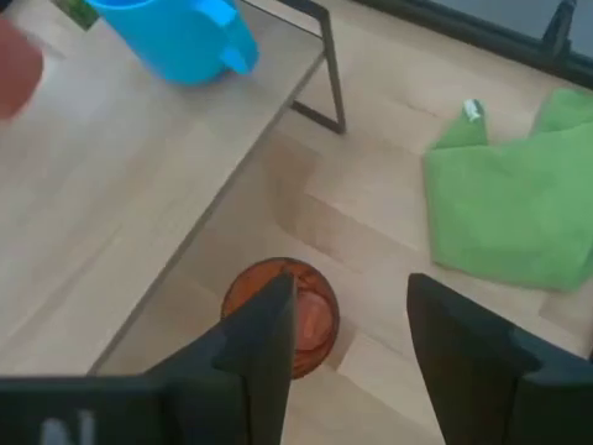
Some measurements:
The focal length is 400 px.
Between point column 305, row 310 and point column 310, row 106, the one lying at greater depth is point column 310, row 106.
When point column 487, row 76 and point column 9, row 126 are compared by distance to the camera, the closer is point column 9, row 126.
In camera coordinates, point column 309, row 205 has a depth of 433 mm.
Point column 276, row 157 sits deeper in the scene than point column 294, row 62, by 140 mm.
The distance of point column 294, row 62 from point column 310, row 106 is about 149 mm.
